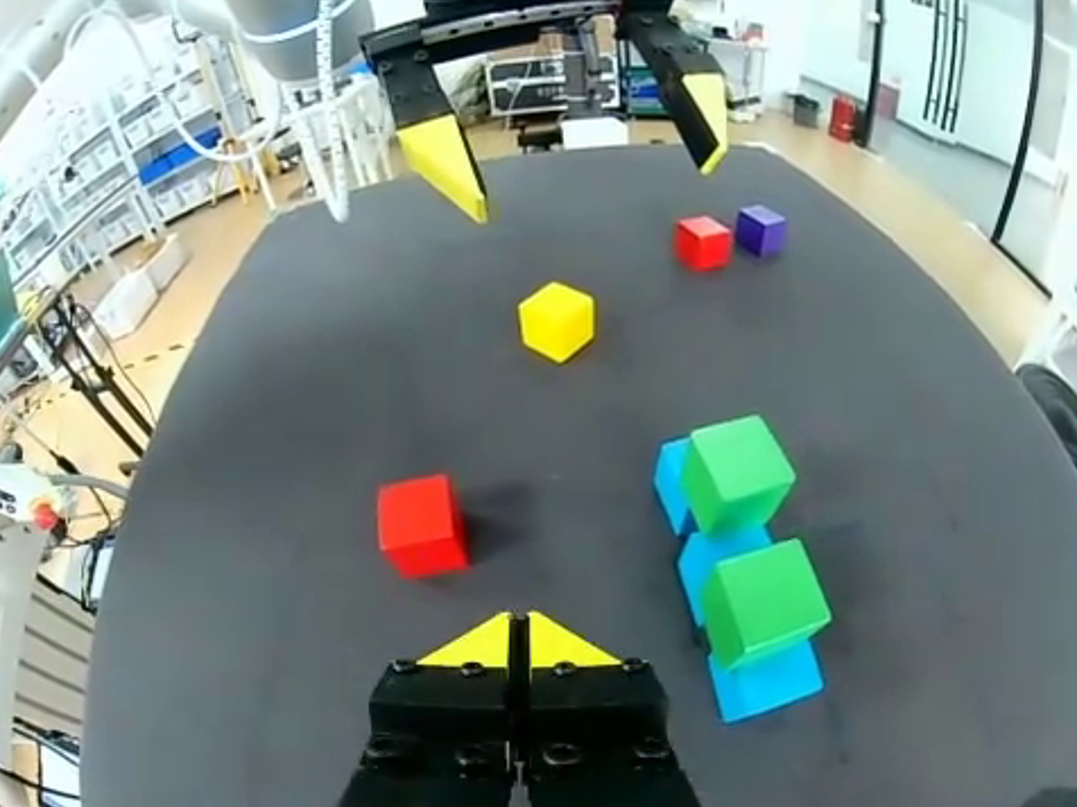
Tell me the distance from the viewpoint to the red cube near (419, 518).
182 millimetres
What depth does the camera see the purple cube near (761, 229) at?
318 millimetres
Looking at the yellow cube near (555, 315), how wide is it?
47 millimetres
